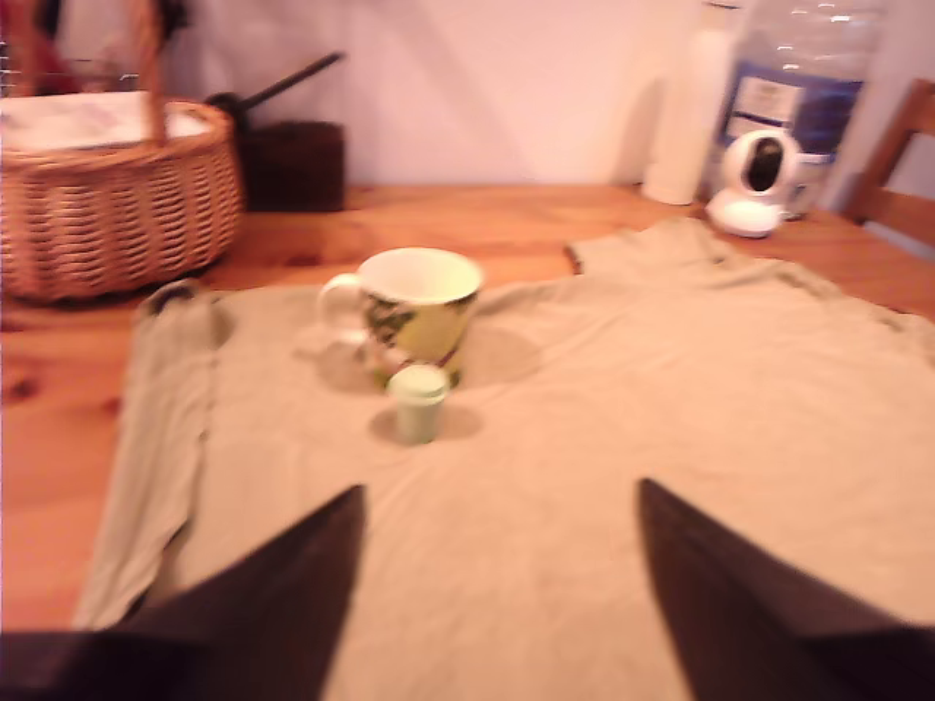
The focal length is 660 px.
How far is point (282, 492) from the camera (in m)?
0.369
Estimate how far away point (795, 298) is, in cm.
63.7
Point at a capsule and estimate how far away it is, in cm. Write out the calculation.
Position in the image: (418, 403)
Edges: (418, 364), (418, 443)
Size in the image = 443 − 364 = 79 px
Actual size ≈ 5.0 cm
Depth = focal length × actual size / size in the image = 660 × 5.0 / 79 = 41.8 cm
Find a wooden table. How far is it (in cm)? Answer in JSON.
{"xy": [482, 219], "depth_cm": 76.1}
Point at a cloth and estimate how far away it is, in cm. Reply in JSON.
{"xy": [585, 482], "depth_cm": 40.1}
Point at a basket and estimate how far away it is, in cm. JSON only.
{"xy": [110, 183], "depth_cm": 47.9}
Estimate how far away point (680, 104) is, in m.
0.813
